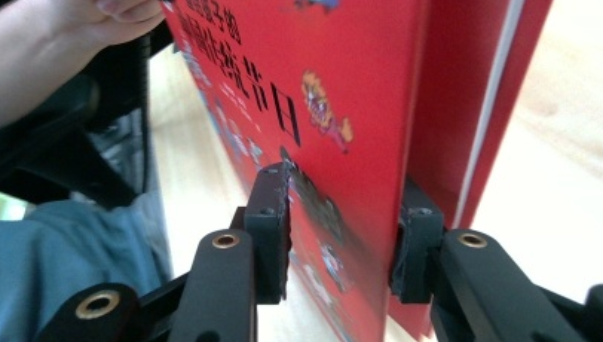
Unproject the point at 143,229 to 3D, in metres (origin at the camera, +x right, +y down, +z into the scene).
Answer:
(-0.184, 0.068, 0.376)

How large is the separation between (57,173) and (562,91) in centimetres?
61.5

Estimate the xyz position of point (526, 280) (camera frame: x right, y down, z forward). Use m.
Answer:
(0.041, 0.020, 0.058)

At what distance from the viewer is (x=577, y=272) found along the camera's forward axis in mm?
195

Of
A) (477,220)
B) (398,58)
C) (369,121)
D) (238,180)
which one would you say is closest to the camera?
(398,58)

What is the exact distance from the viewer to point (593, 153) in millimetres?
219

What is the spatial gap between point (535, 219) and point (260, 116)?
0.201 meters

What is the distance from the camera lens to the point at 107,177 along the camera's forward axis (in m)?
0.534

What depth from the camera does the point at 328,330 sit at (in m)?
0.235

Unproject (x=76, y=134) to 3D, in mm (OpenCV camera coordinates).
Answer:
(-332, -54, 474)

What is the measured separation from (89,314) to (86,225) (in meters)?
0.390

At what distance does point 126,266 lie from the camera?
0.338 m

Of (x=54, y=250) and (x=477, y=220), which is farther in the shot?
(x=54, y=250)

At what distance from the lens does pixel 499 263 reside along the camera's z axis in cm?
6.2

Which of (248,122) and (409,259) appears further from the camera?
(248,122)

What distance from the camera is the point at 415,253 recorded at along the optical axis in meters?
0.075

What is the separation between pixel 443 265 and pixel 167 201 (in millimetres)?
339

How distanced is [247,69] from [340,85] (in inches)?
1.87

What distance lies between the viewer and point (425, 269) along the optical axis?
2.97 inches

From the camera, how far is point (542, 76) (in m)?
0.257

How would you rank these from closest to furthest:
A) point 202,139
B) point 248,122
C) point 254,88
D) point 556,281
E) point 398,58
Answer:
1. point 398,58
2. point 254,88
3. point 248,122
4. point 556,281
5. point 202,139

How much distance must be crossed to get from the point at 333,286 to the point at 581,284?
5.97 inches

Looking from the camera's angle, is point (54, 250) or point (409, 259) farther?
point (54, 250)
